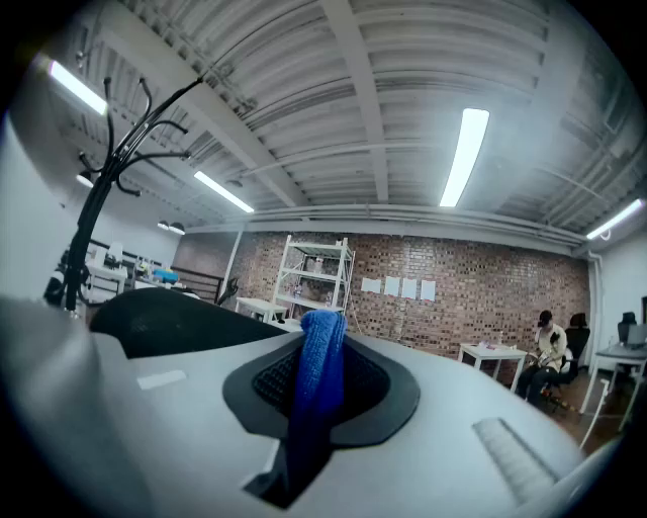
Which of these is closer to the viewer: the surface at <213, 318> or the surface at <416, 180>?
the surface at <213, 318>
depth from camera for the surface at <319, 170>
(in m)
2.21 m
camera to the surface at <409, 193> distance pls
(in m)
2.18 m
Say whether the surface at <376, 145> sits closer to the lens than the surface at <227, 253> does. Yes or no?
yes
What depth would a depth sensor at the camera report for the surface at <353, 163> (m)?
1.95 m
Please determine how far apart the surface at <376, 145> and the surface at <319, 170> are. (in m)
1.19 m
